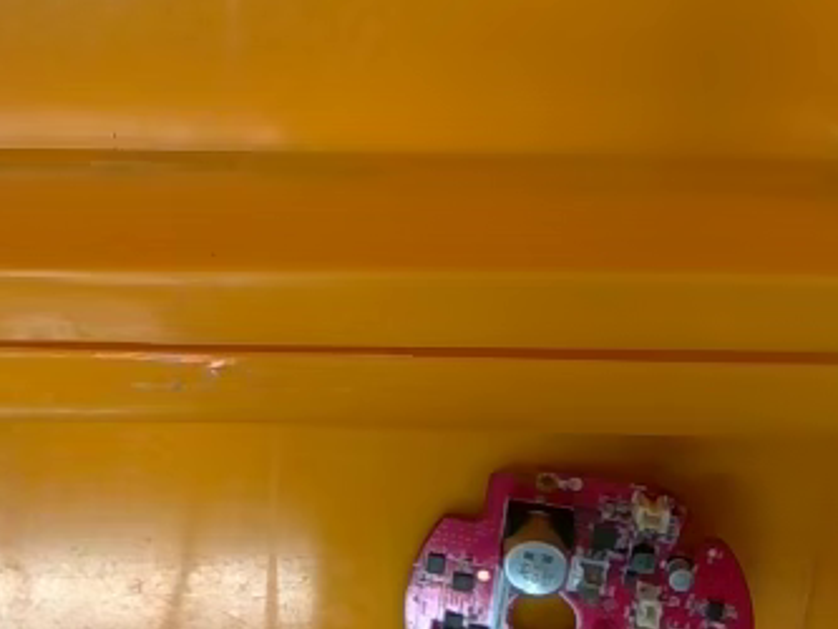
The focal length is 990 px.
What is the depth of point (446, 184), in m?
0.22
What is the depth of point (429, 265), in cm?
18.0
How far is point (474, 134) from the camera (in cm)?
23.4
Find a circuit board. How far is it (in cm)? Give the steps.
Position in the image: (491, 615)
Endpoints: (406, 625), (741, 572)
Apparent size = √((741 - 406)² + (625 - 572)²) = 339 px
Actual size ≈ 9.0 cm
Depth = focal length · actual size / apparent size = 990 · 9.0 / 339 = 26.3 cm
